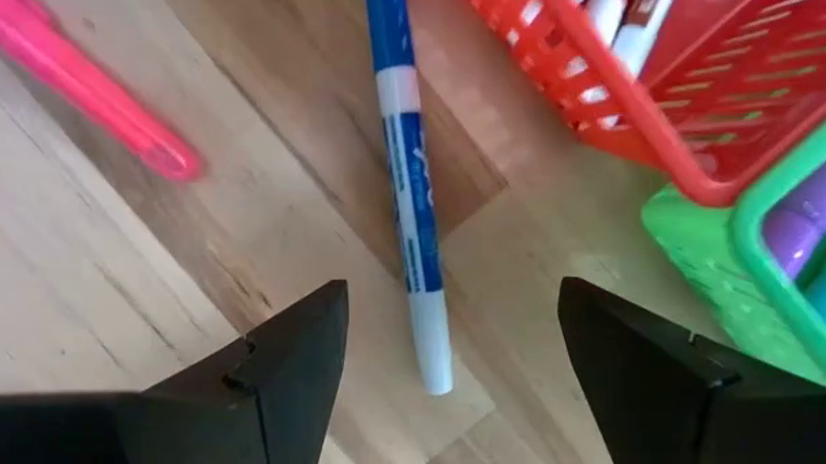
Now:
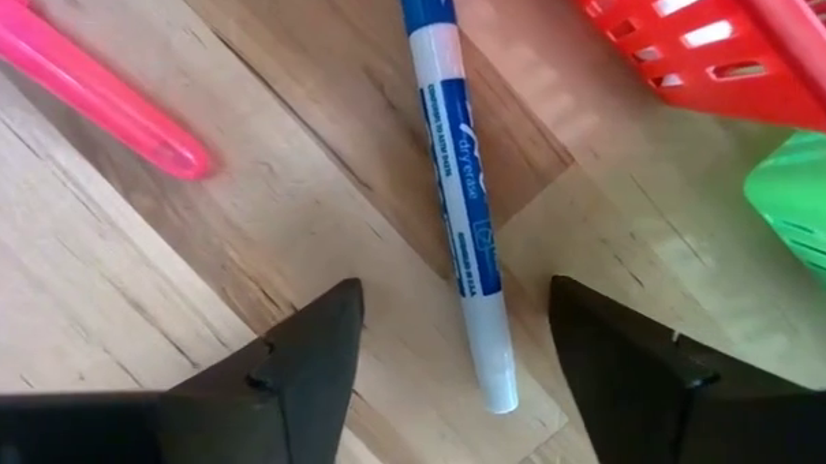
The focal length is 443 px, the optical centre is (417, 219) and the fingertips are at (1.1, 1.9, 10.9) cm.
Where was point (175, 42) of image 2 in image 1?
[177, 64]
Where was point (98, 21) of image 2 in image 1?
[110, 41]
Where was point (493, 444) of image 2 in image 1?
[431, 426]
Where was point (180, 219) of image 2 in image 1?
[168, 214]
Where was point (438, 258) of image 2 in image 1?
[391, 259]
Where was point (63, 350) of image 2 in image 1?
[49, 328]
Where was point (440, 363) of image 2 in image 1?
[390, 352]
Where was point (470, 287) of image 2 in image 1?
[415, 284]
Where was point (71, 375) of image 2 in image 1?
[54, 351]
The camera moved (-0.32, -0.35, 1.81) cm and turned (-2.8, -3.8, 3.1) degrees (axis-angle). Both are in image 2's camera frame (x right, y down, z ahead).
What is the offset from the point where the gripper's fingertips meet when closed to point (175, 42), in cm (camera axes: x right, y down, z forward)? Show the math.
In image 1: (177, 64)
Lens distortion: small
With the camera's turn undone = (177, 64) rotated by (2.8, 3.8, -3.1) degrees = (202, 57)
Disparity in x = 202 − 175 = 27 px
Pixels from centre = 202 − 417 = -215 px
Depth = (focal length × move right − pixels from centre × move ahead) ÷ disparity = (443 × (-0.32) − (-215) × 1.81) ÷ 27 = (-141.76 − (-389.15)) ÷ 27 = 247.39 ÷ 27 = 9.2 cm
Right of the camera = (x − centre x) × depth ÷ focal length = (175 − 417) × 9.2 ÷ 443 = -5.0 cm
Down from the camera = (y − centre y) × depth ÷ focal length = (42 − 219) × 9.2 ÷ 443 = -3.7 cm
From the fingertips = (right, down, depth) − fingertips = (-5.0, -3.7, 9.2) − (1.1, 1.9, 10.9) = (-6.1, -5.6, -1.7) cm
Would closing now pinch that exact spot? no
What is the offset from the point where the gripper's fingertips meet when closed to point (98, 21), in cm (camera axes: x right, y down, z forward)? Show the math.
In image 1: (110, 41)
Lens distortion: small
With the camera's turn undone = (110, 41) rotated by (2.8, 3.8, -3.1) degrees = (137, 40)
Disparity in x = 137 − 98 = 39 px
Pixels from centre = 137 − 417 = -280 px
Depth = (focal length × move right − pixels from centre × move ahead) ÷ disparity = (443 × (-0.32) − (-280) × 1.81) ÷ 39 = (-141.76 − (-506.8)) ÷ 39 = 365.04 ÷ 39 = 9.4 cm
Right of the camera = (x − centre x) × depth ÷ focal length = (98 − 417) × 9.4 ÷ 443 = -6.8 cm
Down from the camera = (y − centre y) × depth ÷ focal length = (21 − 219) × 9.4 ÷ 443 = -4.2 cm
From the fingertips = (right, down, depth) − fingertips = (-6.8, -4.2, 9.4) − (1.1, 1.9, 10.9) = (-7.9, -6.1, -1.5) cm
Would closing now pinch that exact spot? no
